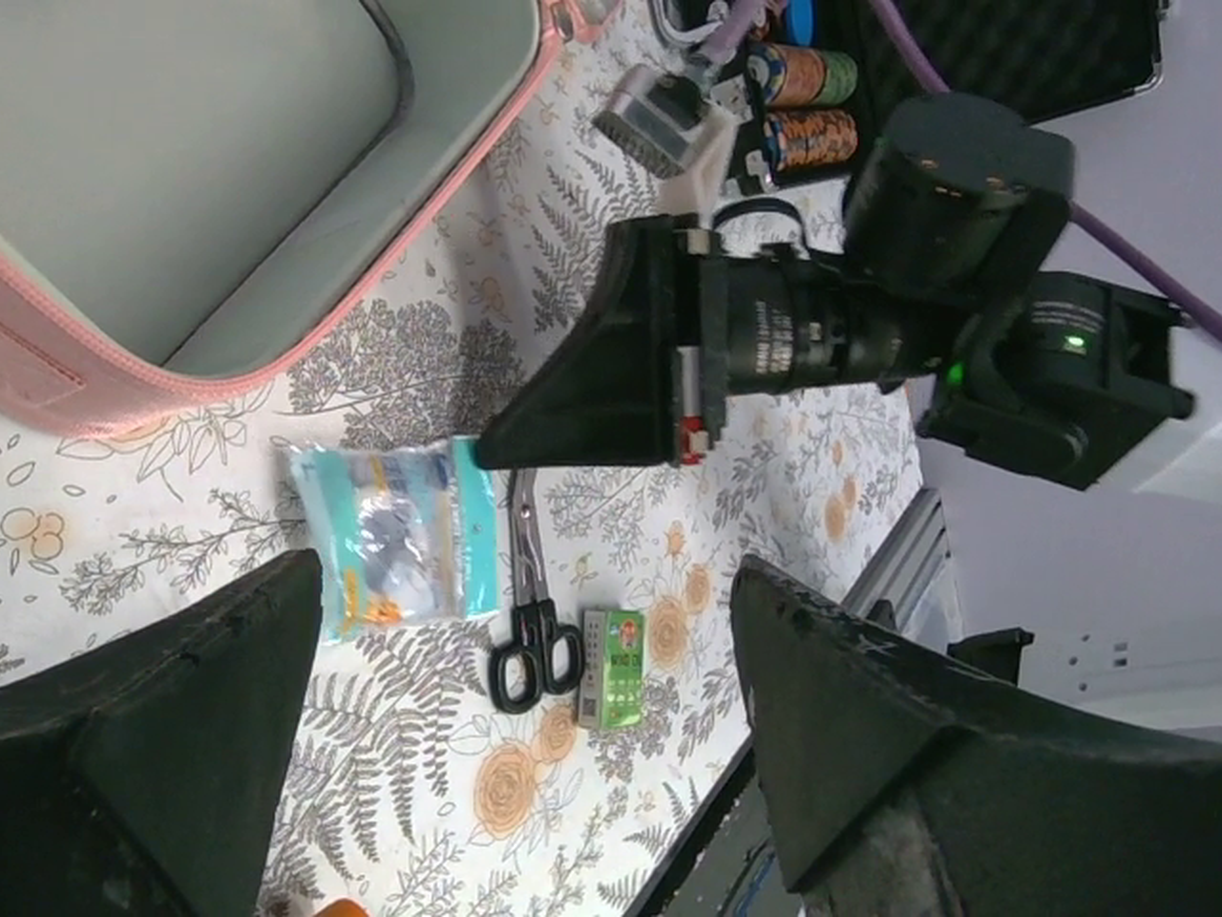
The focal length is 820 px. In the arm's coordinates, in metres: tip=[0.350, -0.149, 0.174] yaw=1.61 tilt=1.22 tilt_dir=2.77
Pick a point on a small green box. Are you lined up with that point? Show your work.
Small green box: pixel (613, 629)
Where the gripper would land if it went straight down: (142, 582)
Error right in the picture ≈ 0.227 m
Error up in the picture ≈ -0.020 m
Picture right, in the arm's axes = (cos(yaw), sin(yaw)) = (cos(1.61), sin(1.61)) = (-0.039, 0.999)
Picture up, in the arm's axes = (-sin(yaw), cos(yaw)) = (-0.999, -0.039)
Move = error right × picture right + error up × picture up = 0.227 × (-0.039, 0.999) + (-0.020) × (-0.999, -0.039) = (0.011, 0.228) m
New position = tip + move = (0.350, -0.149) + (0.011, 0.228) = (0.361, 0.079) m
Length of the move = √(0.011² + 0.228²) = 0.228 m
Lined up (within 0.02 m)? 0.228 ≥ 0.02, so no
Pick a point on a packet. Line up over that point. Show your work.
Packet: pixel (400, 505)
Where the gripper would land if it went straight down: (142, 582)
Error right in the picture ≈ 0.092 m
Error up in the picture ≈ 0.031 m
Picture right, in the arm's axes = (cos(yaw), sin(yaw)) = (cos(1.61), sin(1.61)) = (-0.039, 0.999)
Picture up, in the arm's axes = (-sin(yaw), cos(yaw)) = (-0.999, -0.039)
Move = error right × picture right + error up × picture up = 0.092 × (-0.039, 0.999) + 0.031 × (-0.999, -0.039) = (-0.035, 0.091) m
New position = tip + move = (0.350, -0.149) + (-0.035, 0.091) = (0.315, -0.058) m
Length of the move = √((-0.035)² + 0.091²) = 0.097 m
Lined up already (within 0.02 m)? 0.097 ≥ 0.02, so no
